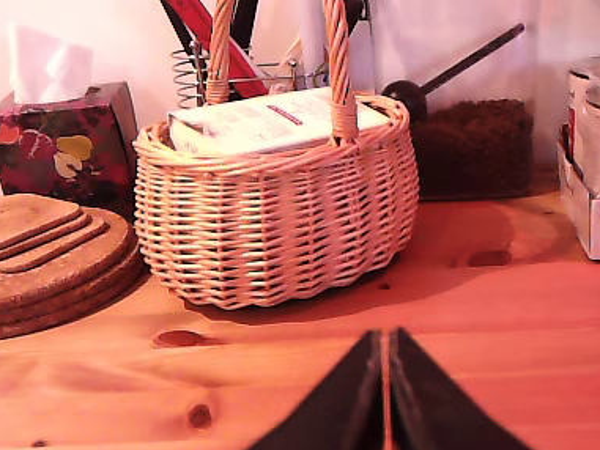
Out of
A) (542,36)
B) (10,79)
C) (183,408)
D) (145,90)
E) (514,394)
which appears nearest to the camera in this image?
(514,394)

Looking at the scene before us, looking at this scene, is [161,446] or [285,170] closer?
[161,446]

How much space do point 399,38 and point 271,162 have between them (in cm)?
28.8

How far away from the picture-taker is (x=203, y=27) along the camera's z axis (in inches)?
23.73

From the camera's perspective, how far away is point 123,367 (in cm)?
48.3

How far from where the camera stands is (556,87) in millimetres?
675

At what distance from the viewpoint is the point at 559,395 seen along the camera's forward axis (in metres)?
0.393

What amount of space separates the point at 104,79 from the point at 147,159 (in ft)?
0.955

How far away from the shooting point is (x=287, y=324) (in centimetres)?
50.2

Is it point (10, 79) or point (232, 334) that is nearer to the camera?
point (232, 334)

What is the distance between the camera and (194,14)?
0.598 metres

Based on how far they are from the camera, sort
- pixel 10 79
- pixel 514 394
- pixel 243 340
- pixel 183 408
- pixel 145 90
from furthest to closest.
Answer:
pixel 145 90 → pixel 10 79 → pixel 243 340 → pixel 183 408 → pixel 514 394

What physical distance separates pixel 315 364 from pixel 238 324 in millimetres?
79

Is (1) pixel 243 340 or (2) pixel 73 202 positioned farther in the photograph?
(2) pixel 73 202

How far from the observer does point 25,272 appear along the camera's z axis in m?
0.547

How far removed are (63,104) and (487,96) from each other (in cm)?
39.8

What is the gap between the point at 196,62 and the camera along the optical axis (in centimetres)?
67.0

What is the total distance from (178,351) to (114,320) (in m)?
0.077

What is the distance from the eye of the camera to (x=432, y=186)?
670 millimetres

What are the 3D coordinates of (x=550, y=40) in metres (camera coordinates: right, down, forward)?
(0.239, -0.177, 0.658)

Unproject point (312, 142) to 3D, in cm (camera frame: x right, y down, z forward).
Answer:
(0.8, -5.5, 46.8)

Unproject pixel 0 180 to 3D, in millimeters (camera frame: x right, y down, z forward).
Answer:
(-278, -43, 689)

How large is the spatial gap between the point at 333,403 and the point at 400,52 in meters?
0.618
